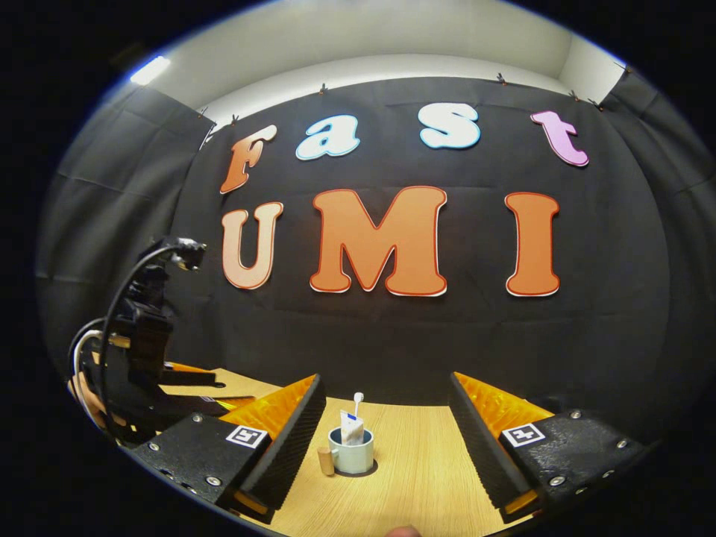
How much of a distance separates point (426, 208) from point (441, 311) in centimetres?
28.1

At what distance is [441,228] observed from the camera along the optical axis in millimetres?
528

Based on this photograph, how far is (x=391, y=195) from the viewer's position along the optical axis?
576mm

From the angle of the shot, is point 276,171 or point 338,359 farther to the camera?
point 276,171

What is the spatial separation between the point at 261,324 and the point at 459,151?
81.4 cm

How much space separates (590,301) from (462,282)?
1.235ft

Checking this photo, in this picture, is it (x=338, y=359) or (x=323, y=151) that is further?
(x=323, y=151)

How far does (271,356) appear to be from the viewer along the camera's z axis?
676 millimetres

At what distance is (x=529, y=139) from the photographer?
46.6cm

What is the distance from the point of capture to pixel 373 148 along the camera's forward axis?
61.9 cm

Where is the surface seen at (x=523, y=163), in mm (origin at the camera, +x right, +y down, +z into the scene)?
(433, -330, 471)

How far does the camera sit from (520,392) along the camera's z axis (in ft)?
1.449

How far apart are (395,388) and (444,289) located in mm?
326

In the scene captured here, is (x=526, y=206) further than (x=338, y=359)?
No

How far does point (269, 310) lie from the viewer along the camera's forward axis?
2.231ft

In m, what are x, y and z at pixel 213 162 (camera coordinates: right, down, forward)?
(-0.683, -0.549, 0.857)

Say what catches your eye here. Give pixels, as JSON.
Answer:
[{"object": "dark round coaster", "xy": [369, 471]}, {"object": "wood-grain bench", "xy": [419, 485]}, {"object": "cork-tipped side handle", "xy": [326, 460]}]

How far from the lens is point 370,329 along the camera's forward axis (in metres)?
0.575
